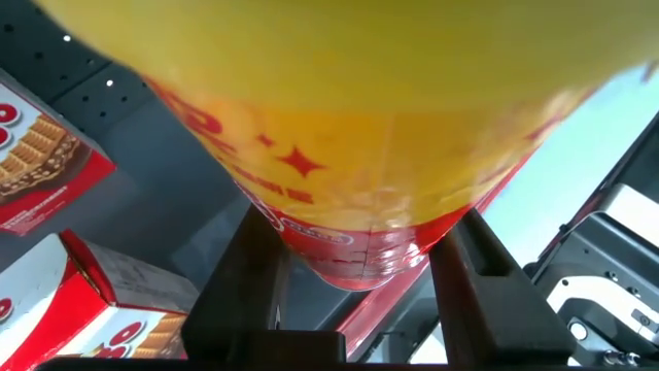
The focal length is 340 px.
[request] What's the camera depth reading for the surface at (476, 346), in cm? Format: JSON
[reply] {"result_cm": 6.8}
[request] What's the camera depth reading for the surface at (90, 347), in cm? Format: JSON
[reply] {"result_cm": 12.8}
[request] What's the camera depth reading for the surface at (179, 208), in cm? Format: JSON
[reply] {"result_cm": 28.8}
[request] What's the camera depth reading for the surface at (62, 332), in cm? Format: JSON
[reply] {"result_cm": 12.0}
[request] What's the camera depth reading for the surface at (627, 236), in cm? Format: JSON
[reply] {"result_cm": 34.5}
